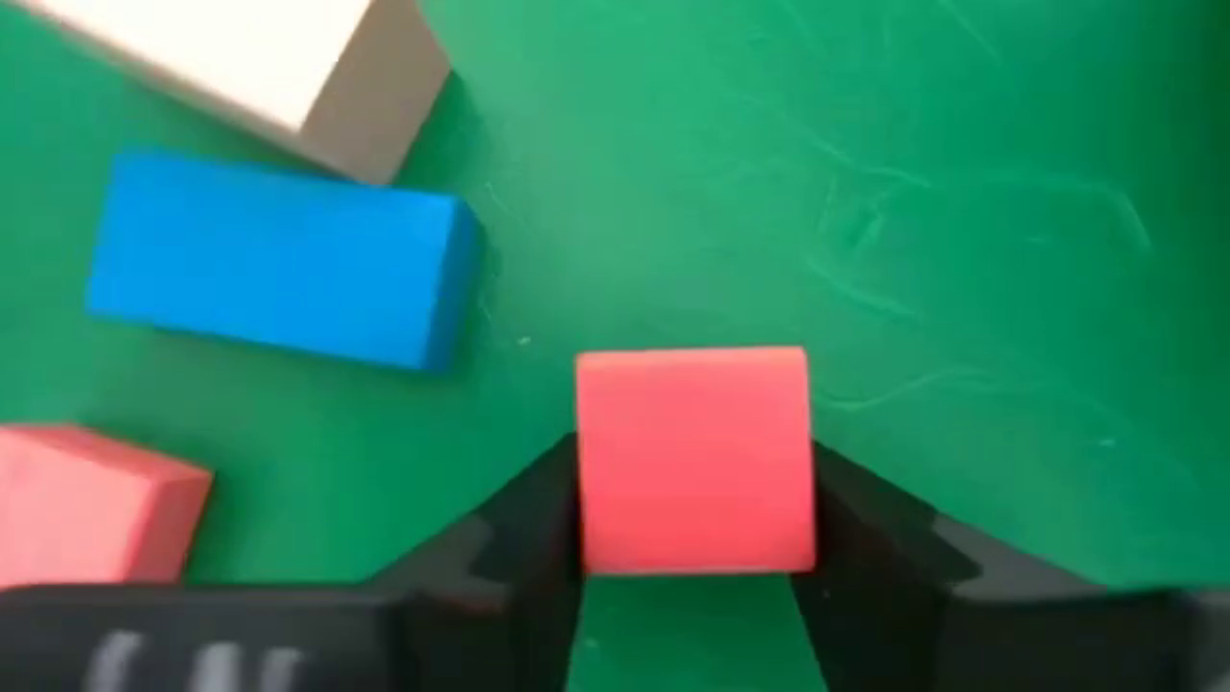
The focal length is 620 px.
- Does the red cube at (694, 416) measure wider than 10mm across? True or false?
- true
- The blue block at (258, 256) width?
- 27mm
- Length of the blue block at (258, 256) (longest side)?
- 60mm
